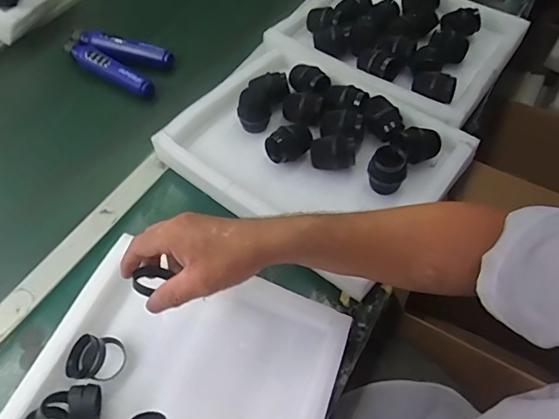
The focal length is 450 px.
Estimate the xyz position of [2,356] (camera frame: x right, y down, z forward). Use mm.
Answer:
(-306, 162, 498)

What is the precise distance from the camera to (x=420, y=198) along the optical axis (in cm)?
63.2

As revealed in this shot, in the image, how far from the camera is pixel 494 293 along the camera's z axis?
381 millimetres

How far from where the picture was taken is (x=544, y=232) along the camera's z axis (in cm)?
37.2

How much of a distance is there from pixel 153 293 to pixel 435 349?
492 millimetres

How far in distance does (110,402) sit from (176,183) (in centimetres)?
29.9

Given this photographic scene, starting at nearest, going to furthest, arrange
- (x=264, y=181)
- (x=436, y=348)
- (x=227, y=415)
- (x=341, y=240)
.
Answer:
(x=341, y=240) → (x=227, y=415) → (x=264, y=181) → (x=436, y=348)

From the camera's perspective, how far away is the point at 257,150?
63.0 cm

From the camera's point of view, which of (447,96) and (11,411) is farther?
(447,96)

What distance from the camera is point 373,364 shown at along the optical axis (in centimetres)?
64.3

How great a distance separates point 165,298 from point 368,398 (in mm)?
369

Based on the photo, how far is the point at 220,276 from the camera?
0.38 m

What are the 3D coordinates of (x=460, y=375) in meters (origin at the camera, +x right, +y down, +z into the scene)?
(0.274, 0.252, 0.682)

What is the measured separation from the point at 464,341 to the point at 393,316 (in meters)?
0.12

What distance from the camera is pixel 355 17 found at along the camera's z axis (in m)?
0.75

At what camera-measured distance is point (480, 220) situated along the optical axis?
1.369 ft

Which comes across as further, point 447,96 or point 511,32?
point 511,32

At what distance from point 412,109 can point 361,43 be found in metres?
0.15

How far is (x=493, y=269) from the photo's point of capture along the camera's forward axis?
1.267 ft

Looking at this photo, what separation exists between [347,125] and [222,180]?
184 millimetres

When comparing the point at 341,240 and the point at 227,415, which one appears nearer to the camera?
the point at 341,240

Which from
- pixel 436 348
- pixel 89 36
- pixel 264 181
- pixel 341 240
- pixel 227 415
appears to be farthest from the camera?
pixel 89 36

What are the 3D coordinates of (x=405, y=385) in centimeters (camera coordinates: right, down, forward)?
(17.6, 24.6, 62.9)
